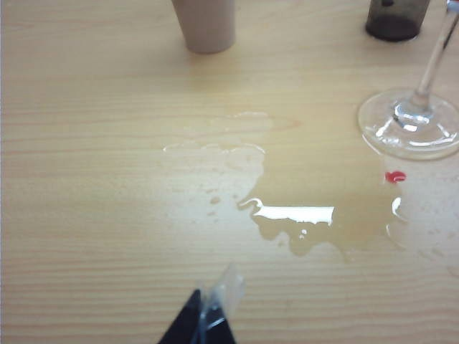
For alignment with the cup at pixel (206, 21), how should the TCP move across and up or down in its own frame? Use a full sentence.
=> Move the gripper 0.8 inches to the left and 2.2 inches up.
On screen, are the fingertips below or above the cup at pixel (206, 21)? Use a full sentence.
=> In the 2D image, the fingertips are below the cup at pixel (206, 21).
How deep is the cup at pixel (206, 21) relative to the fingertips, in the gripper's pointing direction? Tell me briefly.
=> I'd say 10.6 inches.
